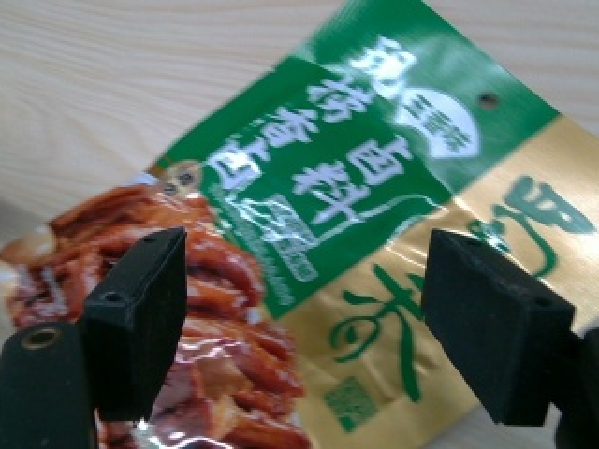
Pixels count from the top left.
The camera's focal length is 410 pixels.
point (x=184, y=345) compared to point (x=279, y=158), nearer: Point (x=184, y=345).
real distance point (x=279, y=158) to point (x=468, y=53): 9.2 centimeters.
distance from camera to point (x=349, y=81): 18.4 centimeters.
point (x=452, y=247) depth estimate: 9.2 centimeters.
